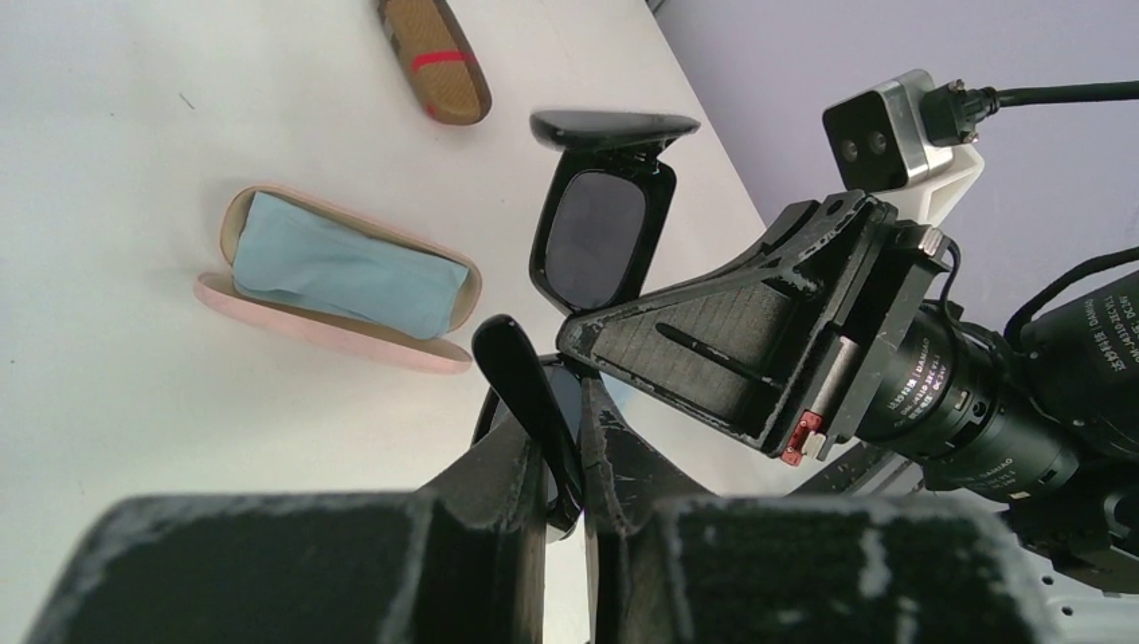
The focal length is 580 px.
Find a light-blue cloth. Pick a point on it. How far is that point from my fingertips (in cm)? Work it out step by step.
Where the fingertips would meet: at (565, 394), depth ≈ 14.9 cm
Light-blue cloth: at (310, 264), depth ≈ 35.6 cm
Ahead = object depth - fingertip depth = 35.6 - 14.9 = 20.7 cm
Right of the fingertips ≈ -16.0 cm
Down from the fingertips ≈ -5.6 cm
Straight-line distance = √(ahead² + right² + down²) = √(20.7² + (-16.0)² + (-5.6)²) = 26.8 cm
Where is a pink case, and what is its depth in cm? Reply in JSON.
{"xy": [370, 341], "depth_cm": 32.5}
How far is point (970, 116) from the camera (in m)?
0.21
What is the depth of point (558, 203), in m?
0.21
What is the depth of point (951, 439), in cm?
22.5
